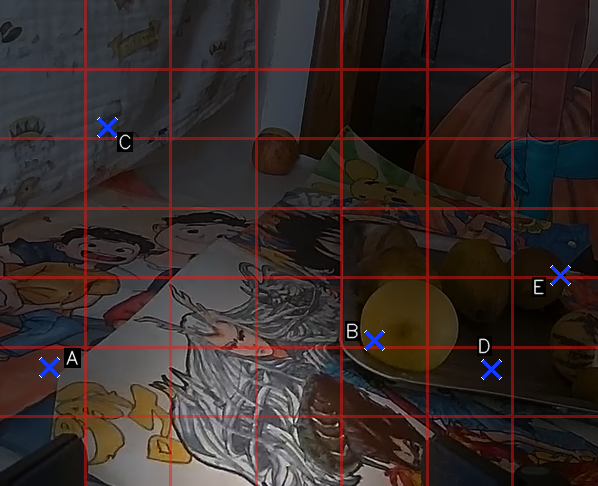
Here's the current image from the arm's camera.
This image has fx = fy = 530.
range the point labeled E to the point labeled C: 16.0 inches
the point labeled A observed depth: 9.0 inches
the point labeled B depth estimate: 11.0 inches
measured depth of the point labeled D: 12.6 inches
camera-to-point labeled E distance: 16.4 inches
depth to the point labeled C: 16.6 inches
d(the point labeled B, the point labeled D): 3.9 inches
